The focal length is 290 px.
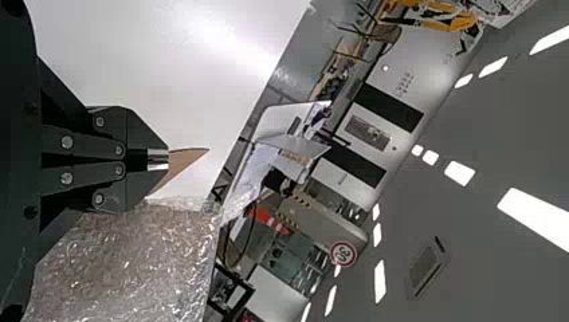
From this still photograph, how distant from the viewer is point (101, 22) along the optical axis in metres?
0.263

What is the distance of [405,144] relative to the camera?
9.710 m

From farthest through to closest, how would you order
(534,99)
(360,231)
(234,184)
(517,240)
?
(360,231) > (534,99) > (517,240) > (234,184)

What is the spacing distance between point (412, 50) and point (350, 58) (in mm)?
5209

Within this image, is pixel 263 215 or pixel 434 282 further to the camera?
pixel 263 215

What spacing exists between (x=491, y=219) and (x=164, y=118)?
12.698 feet

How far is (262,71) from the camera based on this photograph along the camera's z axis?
1.856ft

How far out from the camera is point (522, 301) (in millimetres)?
2246

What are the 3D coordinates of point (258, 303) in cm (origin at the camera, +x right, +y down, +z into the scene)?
(-81.5, 443.5, 889.1)

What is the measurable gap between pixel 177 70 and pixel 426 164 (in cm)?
766.2

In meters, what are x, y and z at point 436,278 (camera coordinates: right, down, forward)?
(1.910, 1.493, 3.624)

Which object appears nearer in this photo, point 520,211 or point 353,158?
point 520,211

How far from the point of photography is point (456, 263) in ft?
11.129

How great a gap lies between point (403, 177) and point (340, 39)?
5702 millimetres

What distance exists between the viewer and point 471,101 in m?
6.558

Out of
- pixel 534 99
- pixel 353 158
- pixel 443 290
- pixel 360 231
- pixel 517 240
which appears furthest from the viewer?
pixel 353 158

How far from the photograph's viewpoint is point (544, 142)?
3.187 meters

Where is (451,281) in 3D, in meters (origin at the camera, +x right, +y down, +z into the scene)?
(1.902, 1.386, 3.286)

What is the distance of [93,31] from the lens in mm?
261

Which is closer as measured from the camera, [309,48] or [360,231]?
[309,48]

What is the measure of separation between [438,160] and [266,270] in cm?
630.5

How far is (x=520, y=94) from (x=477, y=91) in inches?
94.70

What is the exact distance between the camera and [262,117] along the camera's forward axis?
1.063 meters
